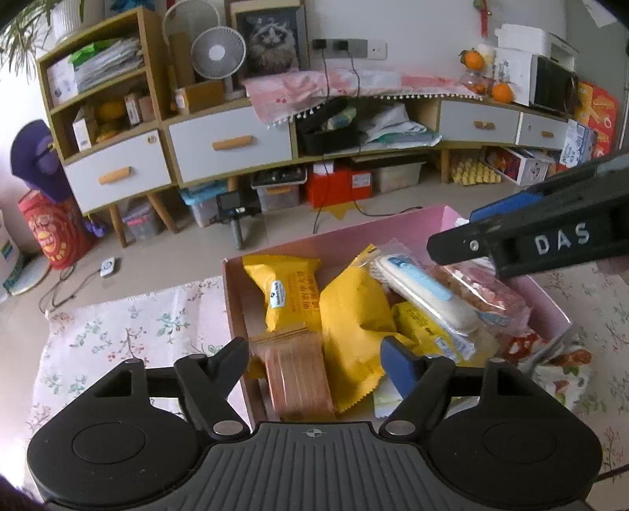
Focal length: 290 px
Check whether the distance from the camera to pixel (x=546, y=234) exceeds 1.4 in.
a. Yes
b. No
a
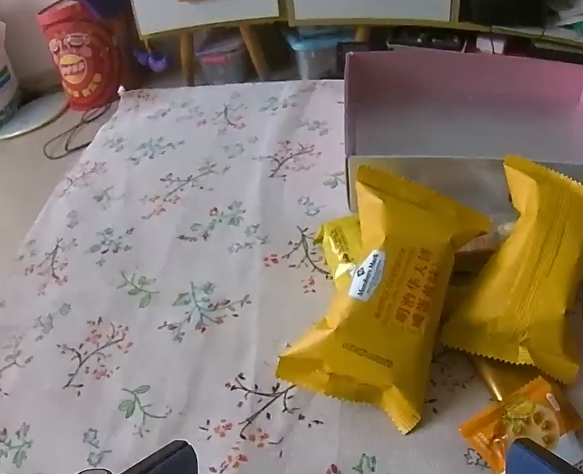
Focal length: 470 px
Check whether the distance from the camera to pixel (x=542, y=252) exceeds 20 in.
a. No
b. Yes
a
